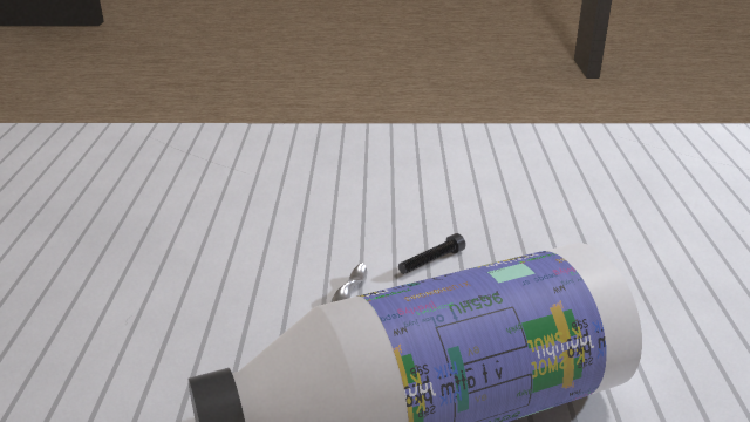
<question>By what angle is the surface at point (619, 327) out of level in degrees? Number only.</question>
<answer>60</answer>
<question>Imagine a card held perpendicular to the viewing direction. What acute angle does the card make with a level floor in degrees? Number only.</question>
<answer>60</answer>
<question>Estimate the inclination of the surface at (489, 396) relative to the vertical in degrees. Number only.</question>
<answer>9</answer>
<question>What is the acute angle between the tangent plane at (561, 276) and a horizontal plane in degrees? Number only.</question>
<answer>11</answer>
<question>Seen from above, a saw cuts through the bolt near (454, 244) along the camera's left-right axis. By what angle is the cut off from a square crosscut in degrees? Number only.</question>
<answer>52</answer>
